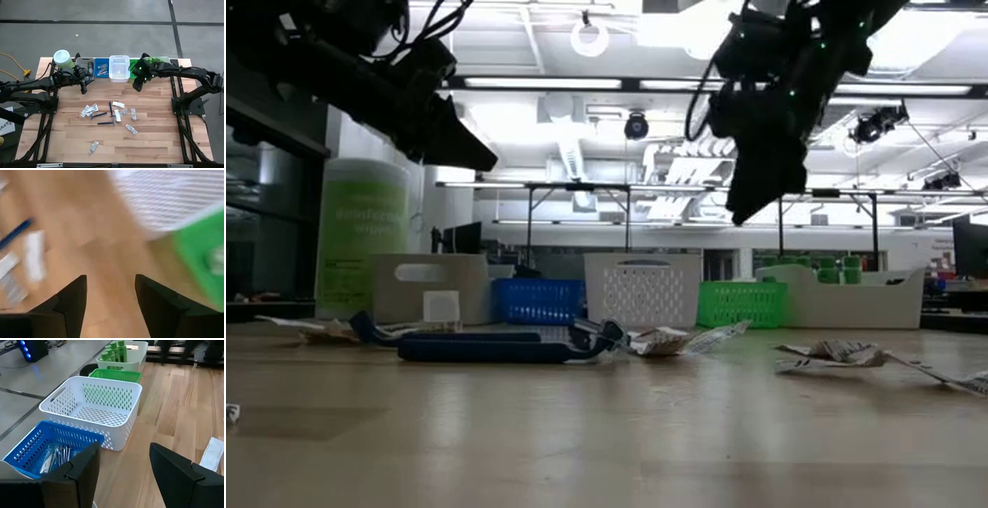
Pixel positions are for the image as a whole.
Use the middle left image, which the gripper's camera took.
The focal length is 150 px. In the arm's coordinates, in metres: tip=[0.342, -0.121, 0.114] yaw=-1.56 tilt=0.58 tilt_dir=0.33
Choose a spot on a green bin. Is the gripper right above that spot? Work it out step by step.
Green bin: at (208, 259)
Where the gripper would land: (123, 281)
Error right in the image ≈ 0.118 m
Error up in the image ≈ 0.030 m
Image right, in the arm's axes = (cos(yaw), sin(yaw)) = (cos(-1.56), sin(-1.56)) = (0.011, -1.000)
Image up, in the arm's axes = (-sin(yaw), cos(yaw)) = (1.000, 0.011)
Move = error right × image right + error up × image up = 0.118 × (0.011, -1.000) + 0.030 × (1.000, 0.011) = (0.031, -0.118) m
Goal = tip + move = (0.342, -0.121) + (0.031, -0.118) = (0.373, -0.239) m
Distance to move = √(0.031² + (-0.118)²) = 0.122 m
Lined up (within 0.02 m)? 0.122 ≥ 0.02, so no
